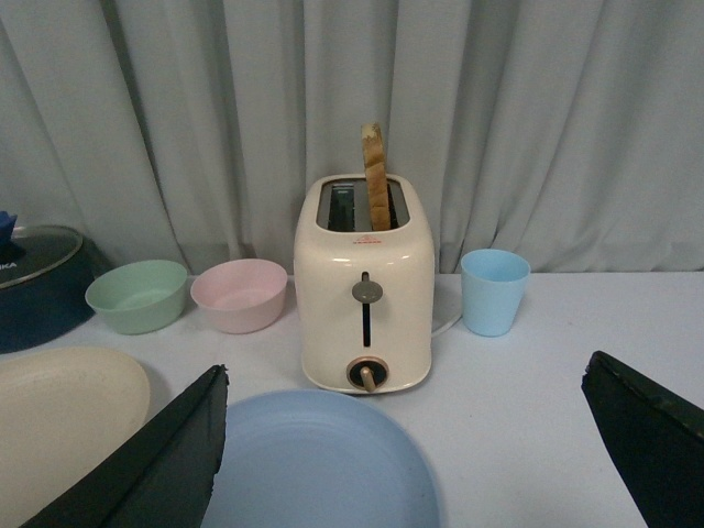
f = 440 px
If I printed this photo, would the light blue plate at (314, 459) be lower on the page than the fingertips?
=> Yes.
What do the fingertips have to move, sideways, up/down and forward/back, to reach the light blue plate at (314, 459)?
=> 4.2 cm left, 25.8 cm down and 16.6 cm forward, gripper frame.
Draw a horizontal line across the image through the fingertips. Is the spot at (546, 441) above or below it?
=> In the image, the spot at (546, 441) is below the fingertips.
